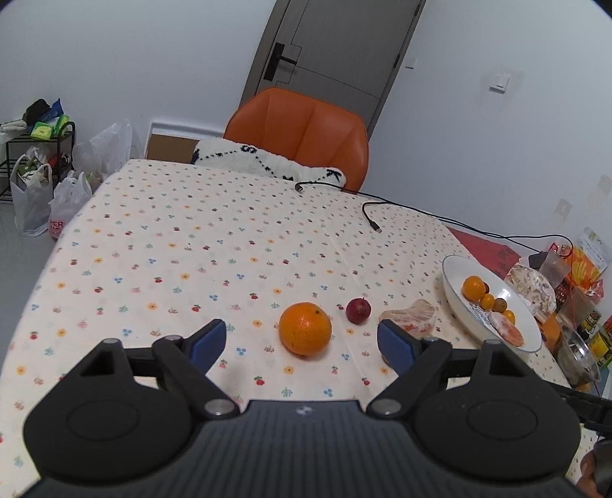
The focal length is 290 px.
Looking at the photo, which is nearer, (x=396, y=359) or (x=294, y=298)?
(x=396, y=359)

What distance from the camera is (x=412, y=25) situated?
52.01 inches

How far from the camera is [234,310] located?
0.775 ft

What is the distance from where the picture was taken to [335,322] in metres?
0.266

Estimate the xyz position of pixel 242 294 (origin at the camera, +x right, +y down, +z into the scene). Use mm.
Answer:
(-56, 35, 256)

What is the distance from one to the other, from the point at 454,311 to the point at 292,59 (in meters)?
1.603

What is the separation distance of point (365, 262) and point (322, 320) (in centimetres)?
18.3

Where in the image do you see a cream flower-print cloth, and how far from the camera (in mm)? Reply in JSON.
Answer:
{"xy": [191, 245], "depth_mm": 286}

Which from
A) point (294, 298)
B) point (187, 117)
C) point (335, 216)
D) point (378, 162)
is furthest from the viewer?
point (378, 162)

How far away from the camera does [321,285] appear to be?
30.6cm

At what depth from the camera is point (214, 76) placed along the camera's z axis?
51.66 inches

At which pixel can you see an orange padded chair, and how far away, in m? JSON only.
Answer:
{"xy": [306, 134], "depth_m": 0.914}

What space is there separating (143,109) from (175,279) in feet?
5.159

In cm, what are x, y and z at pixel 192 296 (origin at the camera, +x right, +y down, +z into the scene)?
(-9.5, 3.5, 23.1)

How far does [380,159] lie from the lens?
1.683 metres

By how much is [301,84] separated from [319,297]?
1.588m

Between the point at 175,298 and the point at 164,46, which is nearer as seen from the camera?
the point at 175,298

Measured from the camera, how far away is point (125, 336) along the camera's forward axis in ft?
0.568

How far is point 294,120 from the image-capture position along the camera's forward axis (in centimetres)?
88.9
